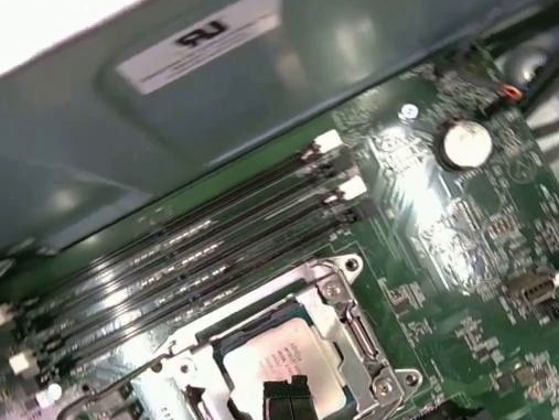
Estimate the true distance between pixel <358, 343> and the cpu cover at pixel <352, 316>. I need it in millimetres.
11 mm

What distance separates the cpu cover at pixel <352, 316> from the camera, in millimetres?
181 mm

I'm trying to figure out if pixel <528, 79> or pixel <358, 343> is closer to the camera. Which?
Pixel <358, 343>

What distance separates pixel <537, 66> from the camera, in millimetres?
208 mm

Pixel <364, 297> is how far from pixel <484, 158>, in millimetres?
77 mm

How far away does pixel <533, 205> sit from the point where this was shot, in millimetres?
193 mm

